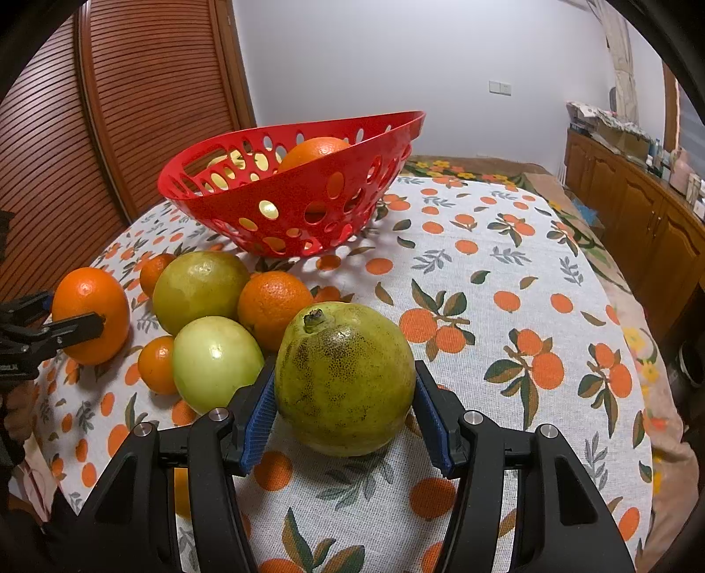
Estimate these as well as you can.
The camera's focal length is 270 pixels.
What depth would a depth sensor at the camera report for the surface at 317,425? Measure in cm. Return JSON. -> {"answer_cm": 8.0}
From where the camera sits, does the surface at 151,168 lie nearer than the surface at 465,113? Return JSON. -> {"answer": true}
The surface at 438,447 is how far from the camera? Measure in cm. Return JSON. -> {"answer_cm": 6.8}
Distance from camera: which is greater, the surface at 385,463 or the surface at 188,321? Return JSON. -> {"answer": "surface at 188,321"}
